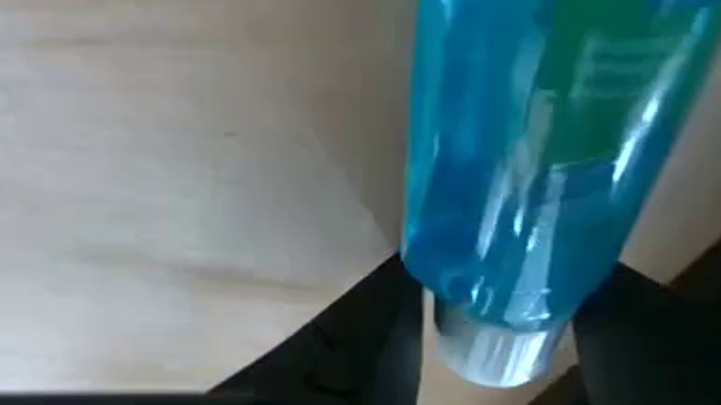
[INFO] point (154, 297) → the small blue toothpaste tube seen at (583, 53) length: 104 millimeters
[INFO] depth to point (553, 193): 73 millimeters
[INFO] estimated depth of the small blue toothpaste tube seen at (583, 53): 61 millimeters
[INFO] distance between point (697, 237) and point (316, 77): 83 millimeters
